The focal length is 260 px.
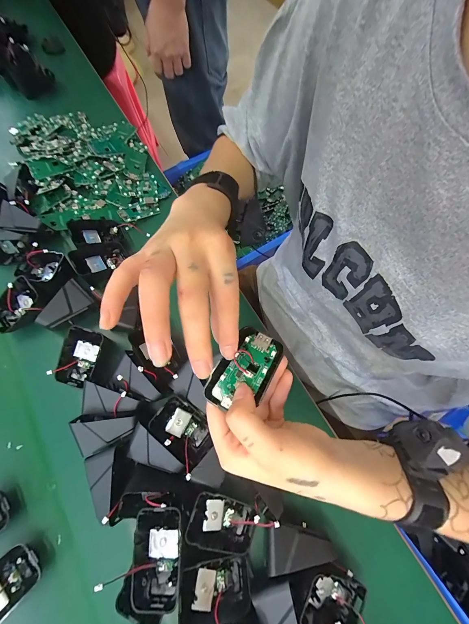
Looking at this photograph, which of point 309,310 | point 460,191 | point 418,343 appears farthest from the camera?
point 309,310

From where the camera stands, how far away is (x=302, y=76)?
0.733ft

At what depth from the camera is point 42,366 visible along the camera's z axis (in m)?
0.336

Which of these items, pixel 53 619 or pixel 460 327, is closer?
pixel 460 327

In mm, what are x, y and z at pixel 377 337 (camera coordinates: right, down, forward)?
(151, 27, 270)

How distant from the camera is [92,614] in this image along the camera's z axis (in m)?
0.257

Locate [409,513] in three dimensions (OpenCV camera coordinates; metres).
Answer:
(0.133, 0.153, 0.195)

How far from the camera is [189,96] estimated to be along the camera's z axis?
72.9cm

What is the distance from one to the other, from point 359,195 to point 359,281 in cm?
7.9

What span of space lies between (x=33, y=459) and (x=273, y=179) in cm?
47.5

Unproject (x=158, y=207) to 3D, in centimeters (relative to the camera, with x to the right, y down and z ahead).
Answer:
(-12.4, -17.2, 41.9)

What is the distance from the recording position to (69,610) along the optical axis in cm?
25.7

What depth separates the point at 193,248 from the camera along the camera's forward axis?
17.3 centimetres

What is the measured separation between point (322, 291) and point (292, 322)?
12.0cm

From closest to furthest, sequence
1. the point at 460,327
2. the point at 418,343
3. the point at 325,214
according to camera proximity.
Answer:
the point at 460,327 < the point at 418,343 < the point at 325,214

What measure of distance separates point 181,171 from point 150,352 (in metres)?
0.797

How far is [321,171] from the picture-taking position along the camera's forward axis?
0.749ft

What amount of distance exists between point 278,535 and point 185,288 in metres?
0.259

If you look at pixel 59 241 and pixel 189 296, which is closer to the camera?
pixel 189 296

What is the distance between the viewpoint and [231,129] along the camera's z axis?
12.43 inches

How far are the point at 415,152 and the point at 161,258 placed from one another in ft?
0.581

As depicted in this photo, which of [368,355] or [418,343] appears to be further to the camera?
[368,355]

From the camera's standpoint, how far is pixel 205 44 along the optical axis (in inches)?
24.18
